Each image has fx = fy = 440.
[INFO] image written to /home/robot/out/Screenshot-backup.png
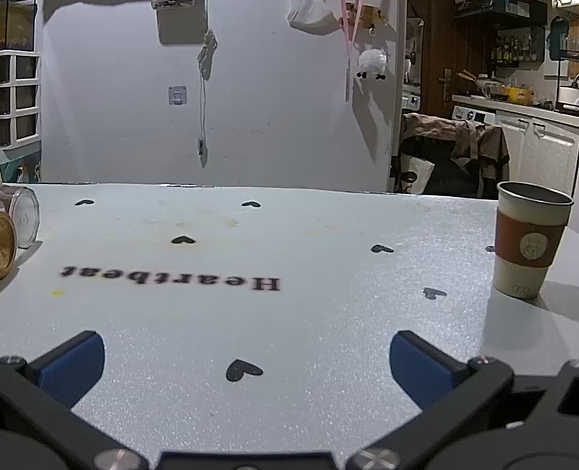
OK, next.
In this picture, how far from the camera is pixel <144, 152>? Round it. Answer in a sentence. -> The camera sees pixel <144, 152> at a depth of 132 cm.
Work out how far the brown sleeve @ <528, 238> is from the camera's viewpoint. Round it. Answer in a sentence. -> Looking through the camera, the brown sleeve @ <528, 238> is about 38 cm away.
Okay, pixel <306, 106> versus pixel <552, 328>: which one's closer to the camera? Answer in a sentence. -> From the camera's viewpoint, the closer of pixel <306, 106> and pixel <552, 328> is pixel <552, 328>.
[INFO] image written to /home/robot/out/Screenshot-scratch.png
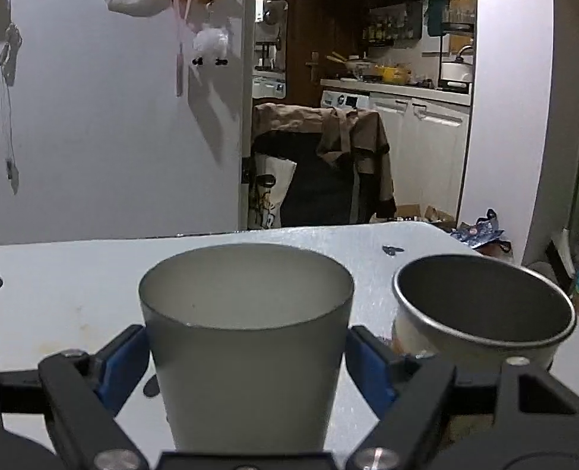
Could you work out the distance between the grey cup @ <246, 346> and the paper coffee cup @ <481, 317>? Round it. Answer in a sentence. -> The vector from the grey cup @ <246, 346> to the paper coffee cup @ <481, 317> has a length of 15 cm.
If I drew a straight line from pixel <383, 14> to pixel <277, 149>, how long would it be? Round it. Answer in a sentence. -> Pixel <277, 149> lies at a distance from pixel <383, 14> of about 235 cm.
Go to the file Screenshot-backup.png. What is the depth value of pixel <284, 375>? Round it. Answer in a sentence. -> The depth at pixel <284, 375> is 29 cm.
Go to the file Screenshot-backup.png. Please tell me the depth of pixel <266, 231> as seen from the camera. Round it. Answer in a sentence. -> Along the camera's viewing axis, pixel <266, 231> is 55 cm out.
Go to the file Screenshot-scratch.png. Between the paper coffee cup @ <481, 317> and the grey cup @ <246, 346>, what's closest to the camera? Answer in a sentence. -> Between the grey cup @ <246, 346> and the paper coffee cup @ <481, 317>, the nearer to the camera turns out to be the grey cup.
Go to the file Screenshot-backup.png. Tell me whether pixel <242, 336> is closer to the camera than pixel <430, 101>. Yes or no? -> Yes
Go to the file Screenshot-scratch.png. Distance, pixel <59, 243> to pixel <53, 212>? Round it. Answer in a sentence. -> Between pixel <59, 243> and pixel <53, 212>, the distance is 64 cm.
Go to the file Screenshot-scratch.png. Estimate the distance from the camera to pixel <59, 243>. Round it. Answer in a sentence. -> The camera's distance to pixel <59, 243> comes out to 44 cm.
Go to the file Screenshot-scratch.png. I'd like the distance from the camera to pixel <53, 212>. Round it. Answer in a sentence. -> The picture puts pixel <53, 212> at a depth of 99 cm.
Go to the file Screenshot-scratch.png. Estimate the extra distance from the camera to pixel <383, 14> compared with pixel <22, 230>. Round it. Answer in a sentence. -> The front-to-back separation from pixel <22, 230> back to pixel <383, 14> is 197 cm.
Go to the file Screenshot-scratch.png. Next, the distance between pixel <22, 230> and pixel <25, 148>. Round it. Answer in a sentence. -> The Euclidean distance from pixel <22, 230> to pixel <25, 148> measures 21 cm.
